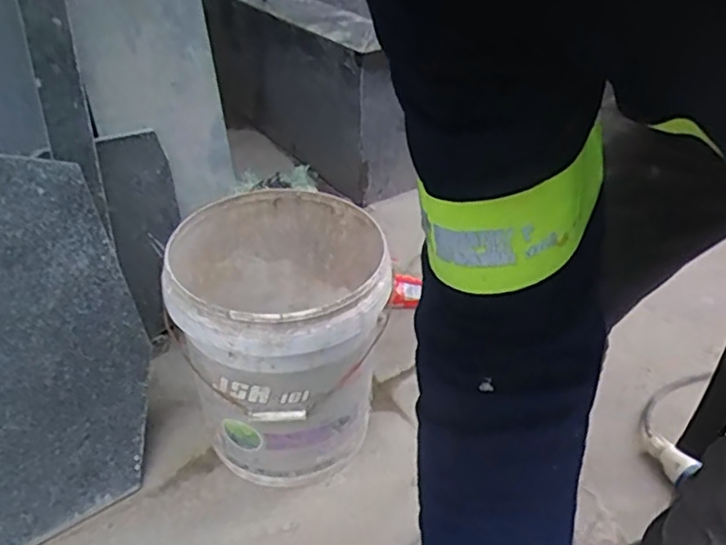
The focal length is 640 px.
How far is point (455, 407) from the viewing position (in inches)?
13.23

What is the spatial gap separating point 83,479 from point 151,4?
0.80 metres

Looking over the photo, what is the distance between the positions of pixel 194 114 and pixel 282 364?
23.47 inches

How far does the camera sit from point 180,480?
3.410ft

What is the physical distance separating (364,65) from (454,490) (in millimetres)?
1343

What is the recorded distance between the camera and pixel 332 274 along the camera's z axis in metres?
1.08

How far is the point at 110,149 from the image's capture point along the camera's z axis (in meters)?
1.14

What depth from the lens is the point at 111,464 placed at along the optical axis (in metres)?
0.99

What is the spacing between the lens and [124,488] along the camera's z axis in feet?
3.29

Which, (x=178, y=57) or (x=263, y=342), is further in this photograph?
(x=178, y=57)

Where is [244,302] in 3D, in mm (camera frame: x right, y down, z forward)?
(-204, 51, 1101)

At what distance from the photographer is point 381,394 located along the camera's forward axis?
1.20 metres

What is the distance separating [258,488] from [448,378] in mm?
770

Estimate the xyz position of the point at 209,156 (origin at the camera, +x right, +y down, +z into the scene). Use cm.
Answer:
(-30.0, -22.7, 125.8)

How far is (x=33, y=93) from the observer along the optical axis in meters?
1.02

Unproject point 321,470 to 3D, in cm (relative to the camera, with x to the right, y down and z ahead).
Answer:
(-6.6, 31.6, 102.0)

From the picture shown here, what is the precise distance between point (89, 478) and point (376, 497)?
440 millimetres

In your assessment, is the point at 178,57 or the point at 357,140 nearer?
the point at 178,57

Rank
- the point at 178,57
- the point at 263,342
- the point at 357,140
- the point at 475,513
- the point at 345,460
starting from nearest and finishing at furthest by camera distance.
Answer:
the point at 475,513
the point at 263,342
the point at 345,460
the point at 178,57
the point at 357,140

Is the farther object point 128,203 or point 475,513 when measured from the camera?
point 128,203

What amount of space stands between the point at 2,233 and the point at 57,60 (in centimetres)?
29.0

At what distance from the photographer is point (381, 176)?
171.7 centimetres

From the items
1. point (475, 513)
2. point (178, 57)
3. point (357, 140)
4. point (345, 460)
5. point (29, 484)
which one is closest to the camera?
point (475, 513)
